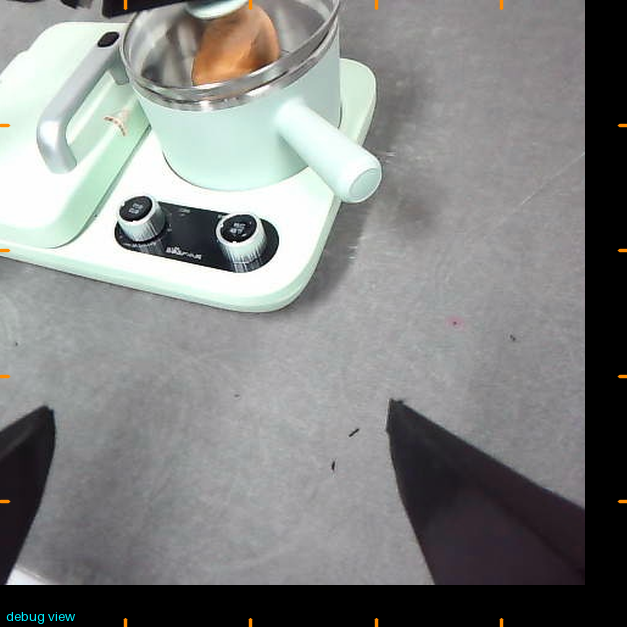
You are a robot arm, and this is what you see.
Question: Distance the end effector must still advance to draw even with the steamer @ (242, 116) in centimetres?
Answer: 27.8cm

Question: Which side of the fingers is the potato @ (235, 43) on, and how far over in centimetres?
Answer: Right 1.0cm

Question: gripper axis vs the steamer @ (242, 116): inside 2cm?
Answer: Nope

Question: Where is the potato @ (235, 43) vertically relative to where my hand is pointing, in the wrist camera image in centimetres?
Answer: Up 9.4cm

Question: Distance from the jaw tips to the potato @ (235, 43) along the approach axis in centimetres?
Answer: 31.8cm

